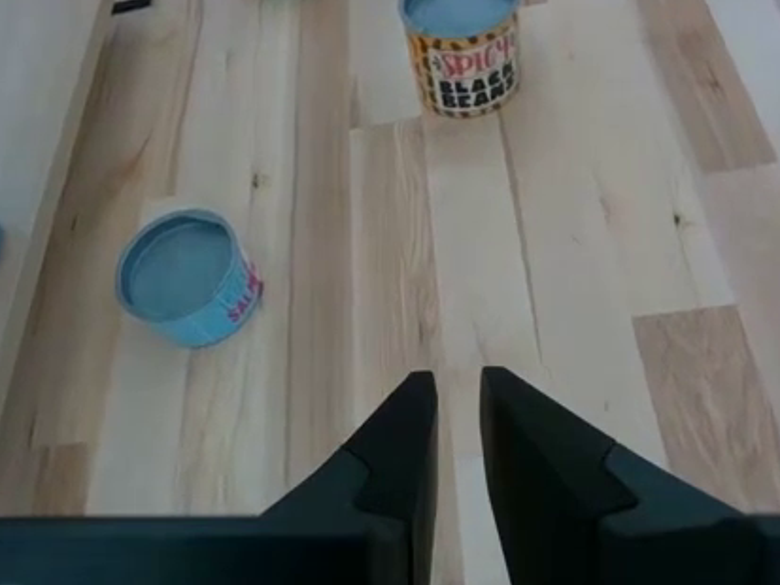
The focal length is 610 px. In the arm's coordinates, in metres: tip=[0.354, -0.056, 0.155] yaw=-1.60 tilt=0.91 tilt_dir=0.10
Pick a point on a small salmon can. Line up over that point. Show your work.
Small salmon can: at (189, 285)
Going straight down, the gripper lands at: (494, 546)
Offset right in the image ≈ -0.142 m
Offset up in the image ≈ 0.123 m
Image right, in the arm's axes = (cos(yaw), sin(yaw)) = (cos(-1.60), sin(-1.60)) = (-0.029, -1.000)
Image up, in the arm's axes = (-sin(yaw), cos(yaw)) = (1.000, -0.029)
Move = offset right × image right + offset up × image up = -0.142 × (-0.029, -1.000) + 0.123 × (1.000, -0.029) = (0.127, 0.138) m
Target = tip + move = (0.354, -0.056) + (0.127, 0.138) = (0.481, 0.082) m
Distance to move = √(0.127² + 0.138²) = 0.188 m
Already lined up (within 0.02 m)? 0.188 ≥ 0.02, so no
